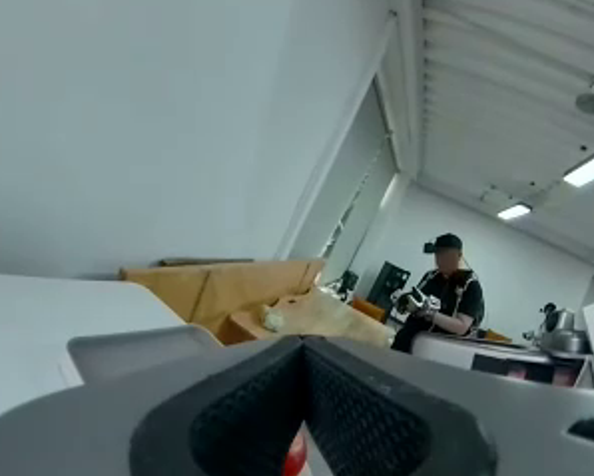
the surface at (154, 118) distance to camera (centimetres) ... 66.4
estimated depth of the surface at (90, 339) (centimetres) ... 36.2
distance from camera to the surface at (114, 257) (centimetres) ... 76.2
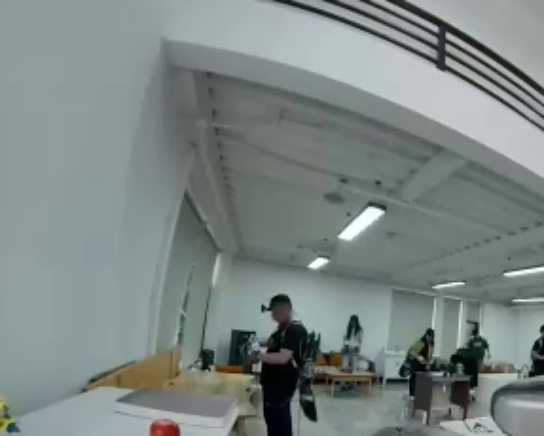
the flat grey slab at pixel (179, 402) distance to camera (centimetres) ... 93.0
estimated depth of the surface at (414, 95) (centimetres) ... 157.3
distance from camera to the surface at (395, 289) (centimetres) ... 502.4
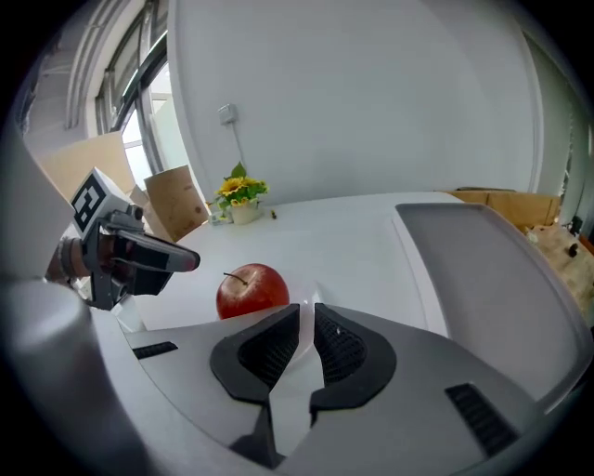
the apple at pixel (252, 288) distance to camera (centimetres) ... 12.3
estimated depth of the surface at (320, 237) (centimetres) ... 31.0
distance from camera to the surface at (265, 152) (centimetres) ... 59.8
